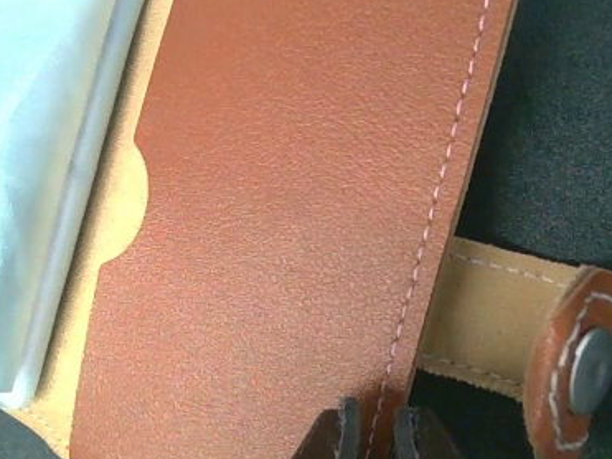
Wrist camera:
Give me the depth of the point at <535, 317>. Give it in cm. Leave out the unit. 9.1
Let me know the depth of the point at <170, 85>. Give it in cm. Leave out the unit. 11.3
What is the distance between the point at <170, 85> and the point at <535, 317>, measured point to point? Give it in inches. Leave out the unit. 2.8
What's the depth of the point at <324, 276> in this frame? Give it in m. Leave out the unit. 0.098
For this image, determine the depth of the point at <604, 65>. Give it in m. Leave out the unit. 0.093
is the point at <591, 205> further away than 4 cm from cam yes
